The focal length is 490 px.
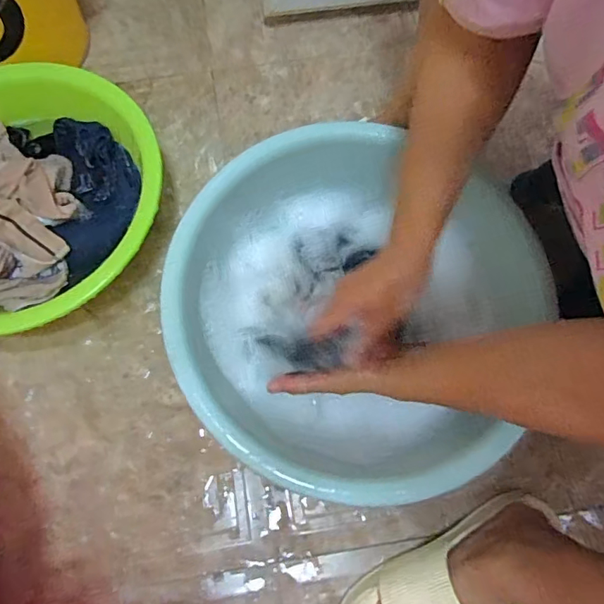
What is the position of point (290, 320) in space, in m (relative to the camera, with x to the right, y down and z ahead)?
(-0.015, 0.018, 0.565)

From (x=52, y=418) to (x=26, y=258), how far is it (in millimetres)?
185

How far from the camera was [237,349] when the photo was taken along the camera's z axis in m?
0.543

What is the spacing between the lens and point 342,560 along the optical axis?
0.546m

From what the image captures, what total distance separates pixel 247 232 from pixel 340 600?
405 mm

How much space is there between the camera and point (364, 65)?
704mm

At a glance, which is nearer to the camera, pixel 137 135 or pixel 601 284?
pixel 601 284

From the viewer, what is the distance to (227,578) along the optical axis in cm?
53.2

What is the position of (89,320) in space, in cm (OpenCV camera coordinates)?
(-26.2, 2.0, 58.7)

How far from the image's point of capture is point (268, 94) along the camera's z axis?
2.251ft

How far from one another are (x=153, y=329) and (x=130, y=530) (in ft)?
0.705

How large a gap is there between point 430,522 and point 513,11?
496 millimetres

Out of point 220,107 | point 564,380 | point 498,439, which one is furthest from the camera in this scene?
point 220,107

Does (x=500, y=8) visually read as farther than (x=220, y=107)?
No

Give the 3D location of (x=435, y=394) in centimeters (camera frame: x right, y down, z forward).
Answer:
(11.5, 7.7, 44.2)

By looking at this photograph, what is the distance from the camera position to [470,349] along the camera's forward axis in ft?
1.393

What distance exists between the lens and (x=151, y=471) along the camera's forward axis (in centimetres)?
55.2

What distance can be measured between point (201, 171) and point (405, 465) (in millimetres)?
436

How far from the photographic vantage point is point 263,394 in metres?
0.548

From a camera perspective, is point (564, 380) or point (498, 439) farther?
point (498, 439)

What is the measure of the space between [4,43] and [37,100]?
7.2 centimetres

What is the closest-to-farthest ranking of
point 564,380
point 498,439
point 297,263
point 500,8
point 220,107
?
1. point 500,8
2. point 564,380
3. point 498,439
4. point 297,263
5. point 220,107

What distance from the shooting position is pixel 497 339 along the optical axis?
16.27 inches
